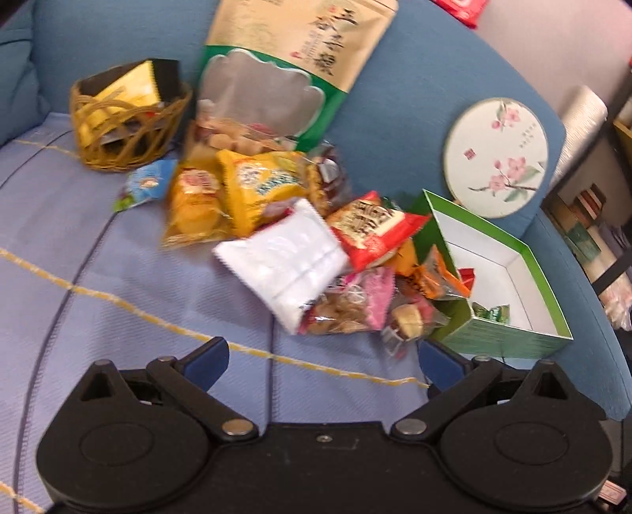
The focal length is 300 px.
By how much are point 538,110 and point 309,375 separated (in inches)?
22.12

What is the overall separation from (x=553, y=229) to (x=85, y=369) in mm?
717

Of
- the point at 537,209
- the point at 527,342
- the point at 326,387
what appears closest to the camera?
the point at 326,387

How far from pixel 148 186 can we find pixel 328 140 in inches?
9.37

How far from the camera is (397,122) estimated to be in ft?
1.17

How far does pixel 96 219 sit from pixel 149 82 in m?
0.13

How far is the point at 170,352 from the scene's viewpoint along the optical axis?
17.3cm

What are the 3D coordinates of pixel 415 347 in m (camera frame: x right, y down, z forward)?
(0.094, 0.079, 0.289)

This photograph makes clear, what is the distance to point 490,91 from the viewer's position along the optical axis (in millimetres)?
340

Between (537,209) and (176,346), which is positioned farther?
(537,209)

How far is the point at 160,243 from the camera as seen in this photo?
0.729 ft

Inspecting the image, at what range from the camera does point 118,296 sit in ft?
0.57

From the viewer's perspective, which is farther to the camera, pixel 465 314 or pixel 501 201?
pixel 501 201

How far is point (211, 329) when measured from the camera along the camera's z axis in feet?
0.66

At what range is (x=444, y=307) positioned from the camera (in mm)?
294

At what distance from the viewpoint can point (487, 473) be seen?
40 mm

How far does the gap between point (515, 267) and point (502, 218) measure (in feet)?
0.36

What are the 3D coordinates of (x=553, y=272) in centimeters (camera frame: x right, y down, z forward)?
(41.7, 0.1, 41.7)

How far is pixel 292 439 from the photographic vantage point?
0.06m

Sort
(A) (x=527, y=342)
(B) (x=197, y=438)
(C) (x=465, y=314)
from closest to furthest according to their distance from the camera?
(B) (x=197, y=438) < (C) (x=465, y=314) < (A) (x=527, y=342)

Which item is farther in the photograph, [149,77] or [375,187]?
[375,187]

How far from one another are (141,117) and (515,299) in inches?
24.16

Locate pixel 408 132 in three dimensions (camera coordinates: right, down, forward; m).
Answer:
(0.116, -0.193, 0.365)
